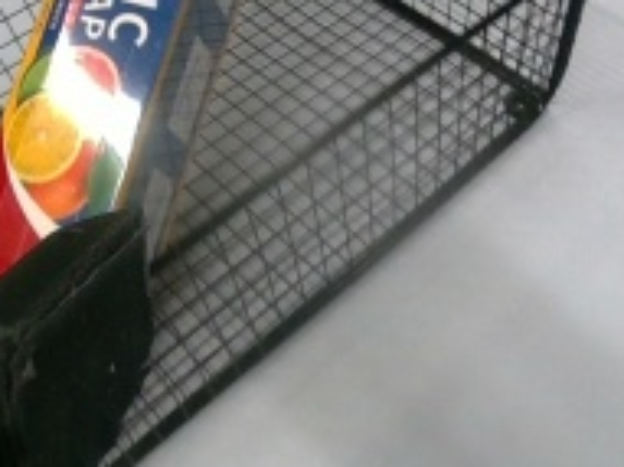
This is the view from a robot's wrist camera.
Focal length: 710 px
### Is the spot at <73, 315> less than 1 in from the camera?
Nope.

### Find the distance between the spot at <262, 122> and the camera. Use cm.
Roughly 37.5 cm.

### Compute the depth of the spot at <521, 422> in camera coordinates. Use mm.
I'd estimate 276 mm.

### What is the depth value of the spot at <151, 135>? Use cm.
24.7 cm.

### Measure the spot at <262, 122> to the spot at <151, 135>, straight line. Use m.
My estimate is 0.134 m.

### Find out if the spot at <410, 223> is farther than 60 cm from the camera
Nope.

